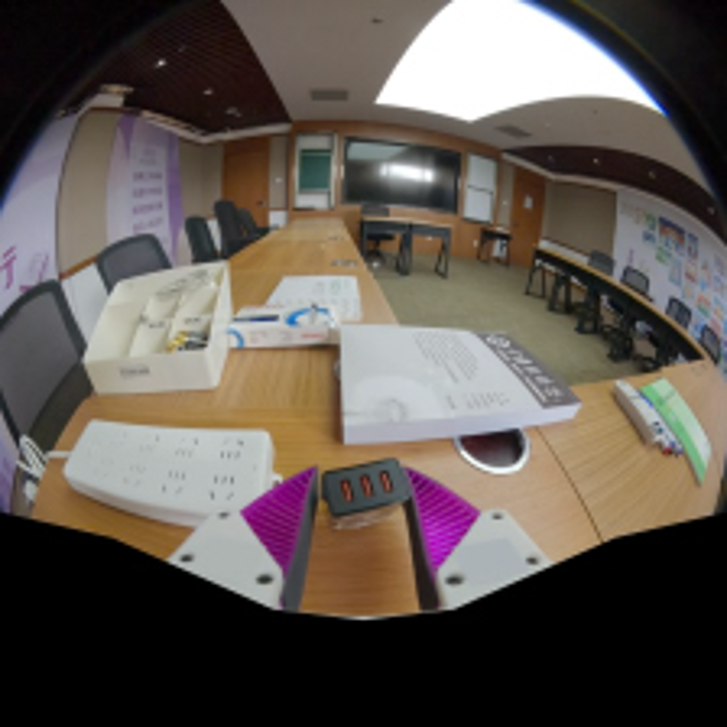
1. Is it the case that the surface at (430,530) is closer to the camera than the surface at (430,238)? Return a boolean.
True
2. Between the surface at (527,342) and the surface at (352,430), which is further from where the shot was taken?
The surface at (527,342).
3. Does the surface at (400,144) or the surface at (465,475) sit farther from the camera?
The surface at (400,144).
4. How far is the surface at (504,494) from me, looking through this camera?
20.0 cm.
